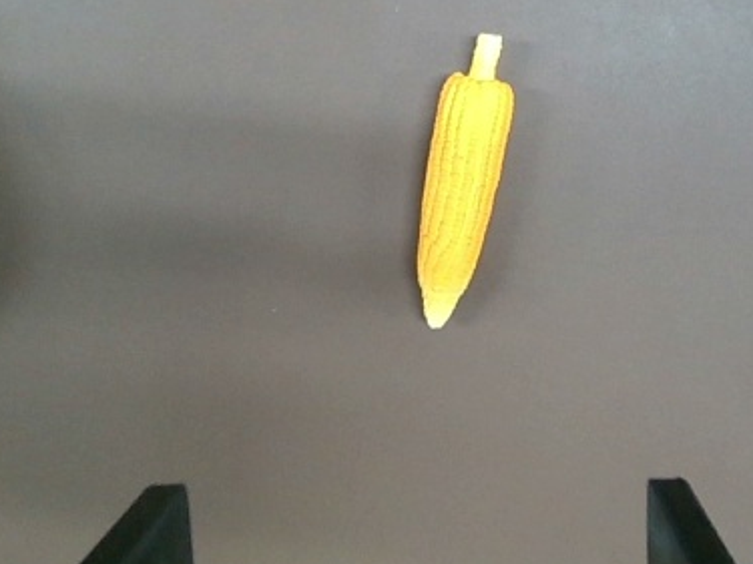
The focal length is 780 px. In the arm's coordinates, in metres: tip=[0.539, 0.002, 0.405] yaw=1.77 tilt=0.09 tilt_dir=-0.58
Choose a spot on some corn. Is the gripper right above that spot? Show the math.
Corn: pixel (474, 109)
Going straight down, the gripper lands at: (485, 199)
Gap right in the picture ≈ -0.006 m
Gap up in the picture ≈ 0.059 m
Picture right, in the arm's axes = (cos(yaw), sin(yaw)) = (cos(1.77), sin(1.77)) = (-0.198, 0.980)
Picture up, in the arm's axes = (-sin(yaw), cos(yaw)) = (-0.980, -0.198)
Move = gap right * picture right + gap up * picture up = -0.006 * (-0.198, 0.980) + 0.059 * (-0.980, -0.198) = (-0.057, -0.018) m
Target = tip + move = (0.539, 0.002) + (-0.057, -0.018) = (0.482, -0.016) m
Distance to move = sqrt((-0.057)^2 + (-0.018)^2) = 0.060 m
Lined up (within 0.02 m)? 0.060 >= 0.02, so no
